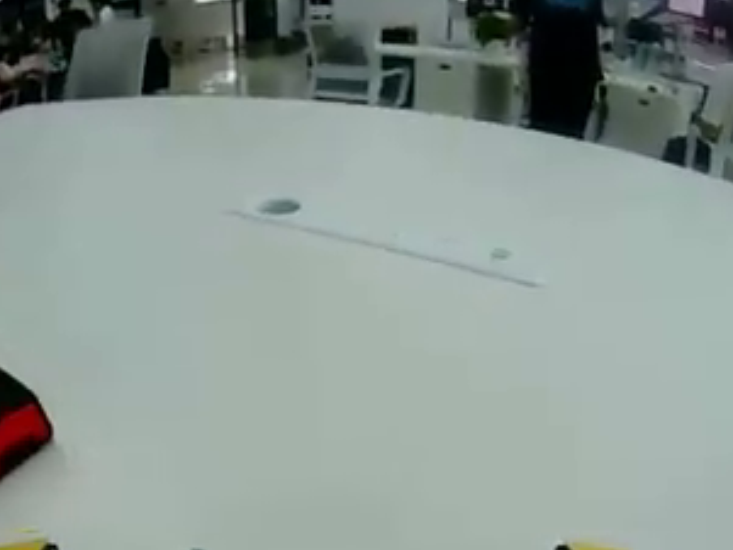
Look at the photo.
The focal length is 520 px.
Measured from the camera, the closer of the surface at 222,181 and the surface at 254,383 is the surface at 254,383.
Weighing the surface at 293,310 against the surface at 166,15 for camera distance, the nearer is the surface at 293,310.
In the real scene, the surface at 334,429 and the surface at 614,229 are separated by 43.1 cm, point to point.
